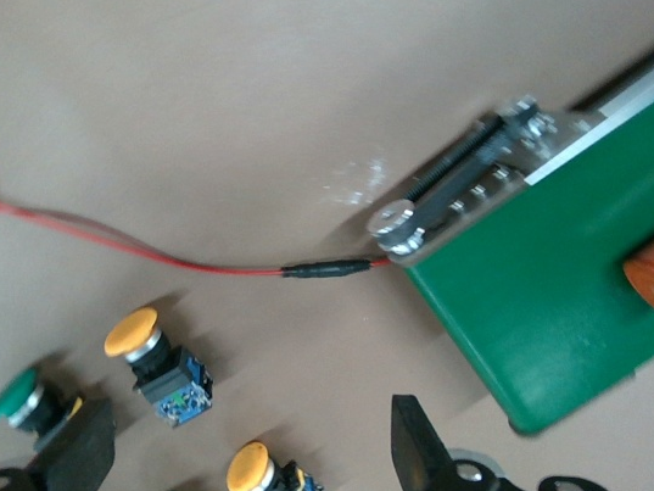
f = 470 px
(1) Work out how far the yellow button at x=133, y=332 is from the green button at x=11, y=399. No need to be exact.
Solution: about 0.09 meters
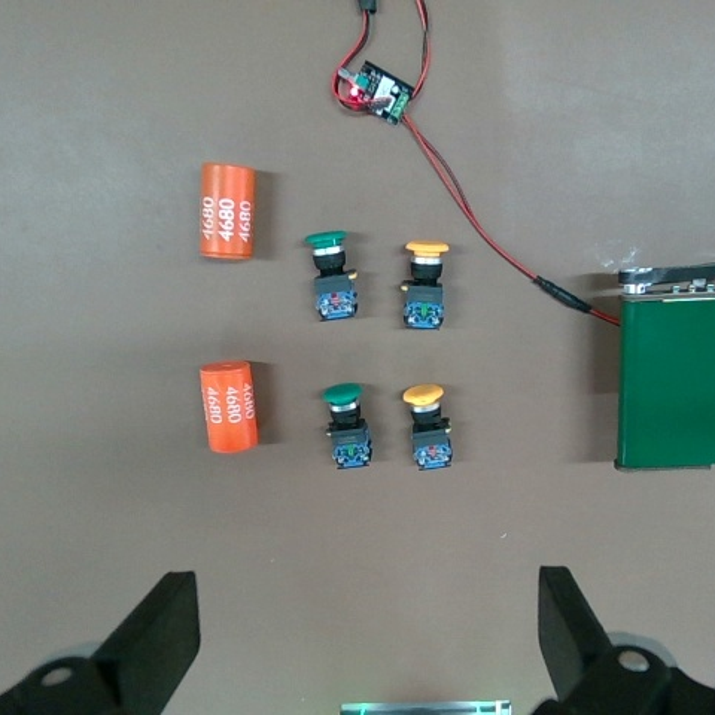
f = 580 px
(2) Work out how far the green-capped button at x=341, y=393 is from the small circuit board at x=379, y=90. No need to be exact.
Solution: about 0.27 meters
